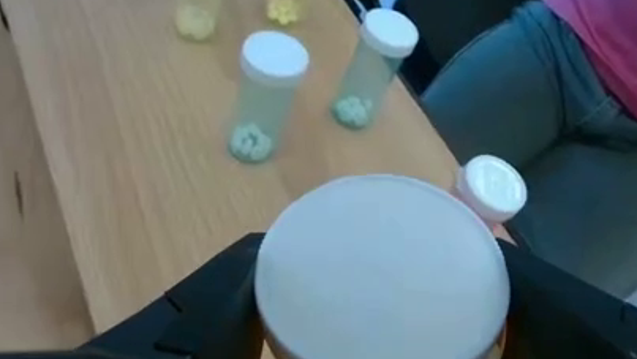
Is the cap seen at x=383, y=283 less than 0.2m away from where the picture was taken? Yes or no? Yes
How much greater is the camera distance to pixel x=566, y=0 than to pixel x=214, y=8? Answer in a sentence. Pixel x=566, y=0 is farther from the camera than pixel x=214, y=8 by 0.431m.
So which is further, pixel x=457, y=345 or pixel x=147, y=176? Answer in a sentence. Comparing pixel x=147, y=176 and pixel x=457, y=345, the more distant object is pixel x=147, y=176.
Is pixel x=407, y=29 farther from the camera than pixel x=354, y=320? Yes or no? Yes
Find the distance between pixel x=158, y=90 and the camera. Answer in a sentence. Pixel x=158, y=90 lies at roughly 0.258m from the camera.
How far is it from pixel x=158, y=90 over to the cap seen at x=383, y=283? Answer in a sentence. distance from pixel x=158, y=90 to the cap seen at x=383, y=283 is roughly 0.201m
